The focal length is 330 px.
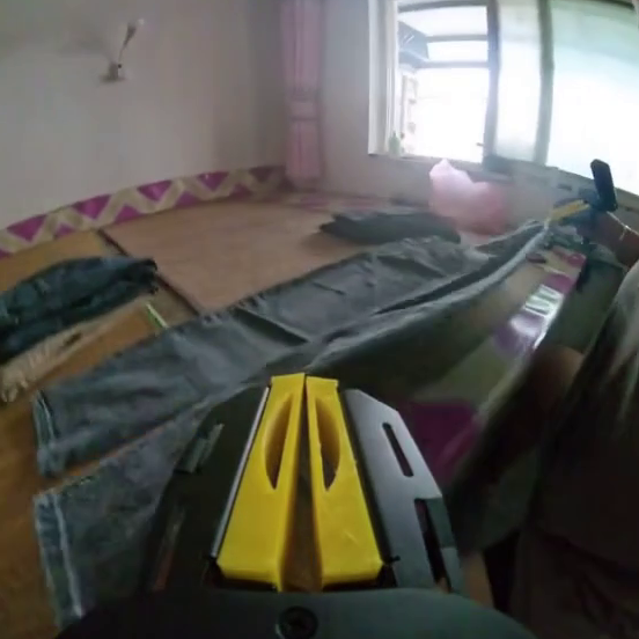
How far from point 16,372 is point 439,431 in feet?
2.29

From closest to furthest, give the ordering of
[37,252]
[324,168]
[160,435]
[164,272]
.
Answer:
[160,435] < [164,272] < [37,252] < [324,168]

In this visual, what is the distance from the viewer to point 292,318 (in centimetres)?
66.7

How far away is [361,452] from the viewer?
83 mm

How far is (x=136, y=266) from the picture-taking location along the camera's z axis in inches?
27.64

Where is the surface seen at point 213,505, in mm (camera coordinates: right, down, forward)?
(-25, 42, 65)

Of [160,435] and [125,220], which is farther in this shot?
[125,220]

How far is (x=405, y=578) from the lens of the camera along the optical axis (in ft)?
0.17

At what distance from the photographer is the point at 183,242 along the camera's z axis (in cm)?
126.6

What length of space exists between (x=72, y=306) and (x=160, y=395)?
352 mm

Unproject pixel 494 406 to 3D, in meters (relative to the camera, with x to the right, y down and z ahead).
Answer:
(0.271, 0.125, 0.449)

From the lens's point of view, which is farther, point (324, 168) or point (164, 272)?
point (324, 168)

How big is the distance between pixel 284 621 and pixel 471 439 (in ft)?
1.40

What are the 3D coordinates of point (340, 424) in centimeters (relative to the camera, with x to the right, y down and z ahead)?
(0.6, 3.1, 9.3)

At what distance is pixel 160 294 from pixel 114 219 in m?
1.67

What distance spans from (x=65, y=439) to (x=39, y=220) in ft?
6.85

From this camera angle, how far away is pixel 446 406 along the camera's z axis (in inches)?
17.40

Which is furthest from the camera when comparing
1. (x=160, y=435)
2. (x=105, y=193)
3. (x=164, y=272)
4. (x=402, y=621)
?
(x=105, y=193)

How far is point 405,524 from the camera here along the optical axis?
0.06 metres

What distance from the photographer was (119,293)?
0.66 meters

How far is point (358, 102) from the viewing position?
2106mm

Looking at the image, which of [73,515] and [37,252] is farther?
[37,252]
